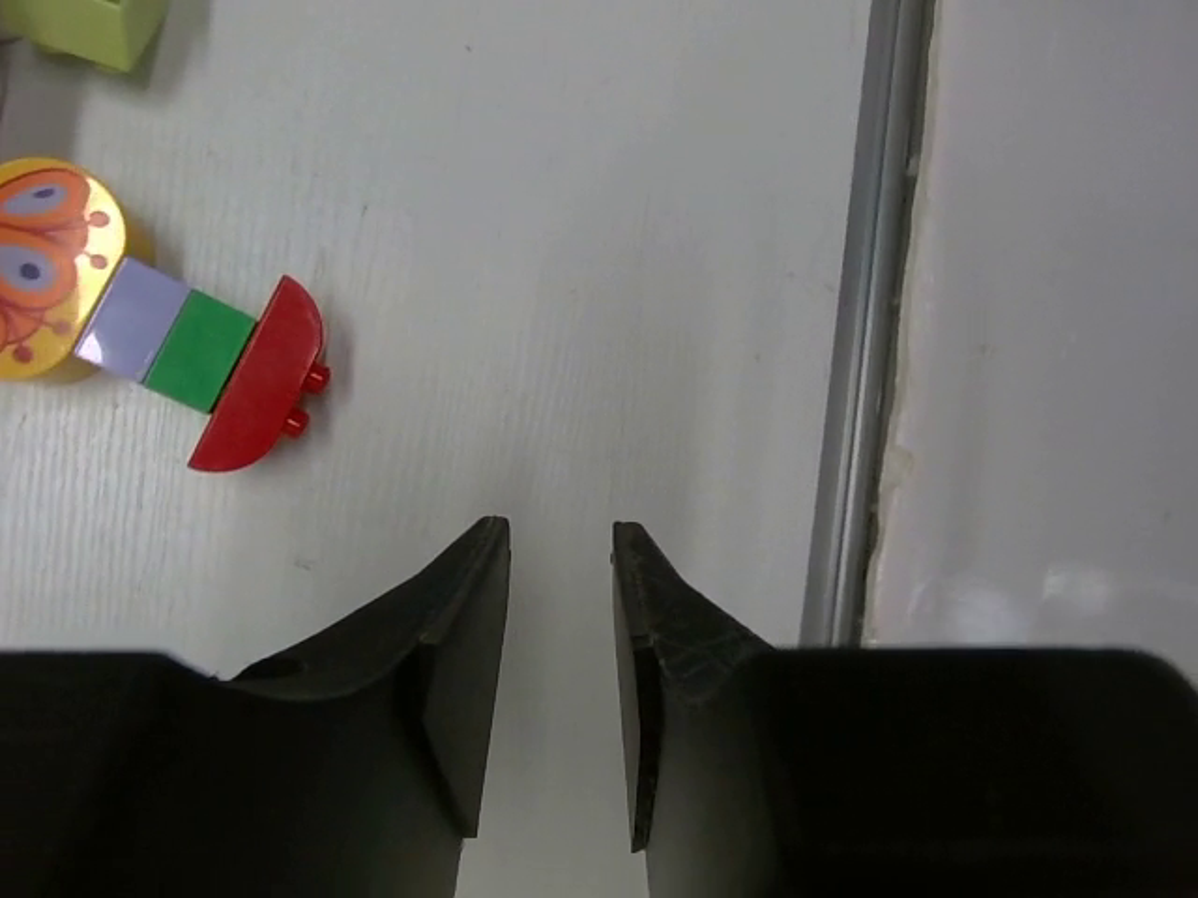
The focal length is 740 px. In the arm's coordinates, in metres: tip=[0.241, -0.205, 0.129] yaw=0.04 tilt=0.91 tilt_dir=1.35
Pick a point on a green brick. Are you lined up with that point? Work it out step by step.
Green brick: at (210, 335)
Spot straight below the gripper: (466, 496)
Gap right in the image ~ -0.079 m
Gap up in the image ~ 0.051 m
Image right, in the arm's axes = (cos(yaw), sin(yaw)) = (cos(0.04), sin(0.04)) = (0.999, 0.040)
Image up, in the arm's axes = (-sin(yaw), cos(yaw)) = (-0.040, 0.999)
Move = gap right * image right + gap up * image up = -0.079 * (0.999, 0.040) + 0.051 * (-0.040, 0.999) = (-0.081, 0.048) m
Target = tip + move = (0.241, -0.205) + (-0.081, 0.048) = (0.160, -0.157) m
Length of the move = sqrt((-0.081)**2 + 0.048**2) = 0.094 m
Lined up (within 0.02 m)? 0.094 >= 0.02, so no
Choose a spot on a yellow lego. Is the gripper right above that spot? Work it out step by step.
Yellow lego: at (109, 32)
Spot straight below the gripper: (466, 496)
Gap right in the image ~ -0.105 m
Gap up in the image ~ 0.135 m
Image right, in the arm's axes = (cos(yaw), sin(yaw)) = (cos(0.04), sin(0.04)) = (0.999, 0.040)
Image up, in the arm's axes = (-sin(yaw), cos(yaw)) = (-0.040, 0.999)
Move = gap right * image right + gap up * image up = -0.105 * (0.999, 0.040) + 0.135 * (-0.040, 0.999) = (-0.110, 0.131) m
Target = tip + move = (0.241, -0.205) + (-0.110, 0.131) = (0.131, -0.074) m
Length of the move = sqrt((-0.110)**2 + 0.131**2) = 0.171 m
Lined up (within 0.02 m)? 0.171 >= 0.02, so no
